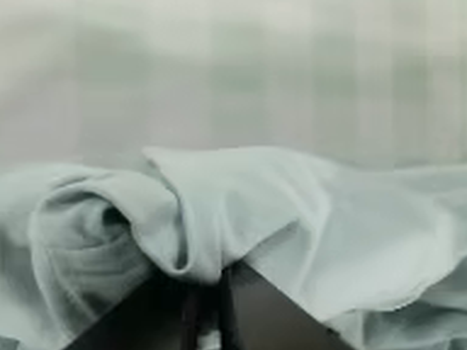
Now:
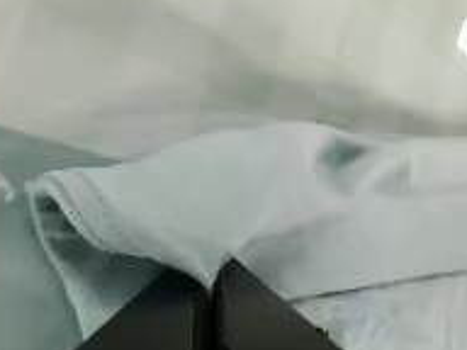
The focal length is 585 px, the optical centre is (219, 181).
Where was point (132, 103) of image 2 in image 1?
out of view
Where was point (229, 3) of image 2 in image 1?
out of view
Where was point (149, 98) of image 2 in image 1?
out of view
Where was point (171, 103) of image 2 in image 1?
out of view
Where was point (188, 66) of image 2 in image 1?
out of view
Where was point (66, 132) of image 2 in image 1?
out of view
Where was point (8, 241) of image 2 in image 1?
out of view
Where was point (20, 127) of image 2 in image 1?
out of view
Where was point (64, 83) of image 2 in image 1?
out of view
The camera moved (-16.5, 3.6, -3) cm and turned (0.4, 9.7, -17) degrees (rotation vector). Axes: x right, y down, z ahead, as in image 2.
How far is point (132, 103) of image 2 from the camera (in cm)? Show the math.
Match in image 1: out of view, so can't triangulate
Depth: about 22.3 cm
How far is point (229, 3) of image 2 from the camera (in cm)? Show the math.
Match in image 1: out of view, so can't triangulate
Depth: about 24.8 cm
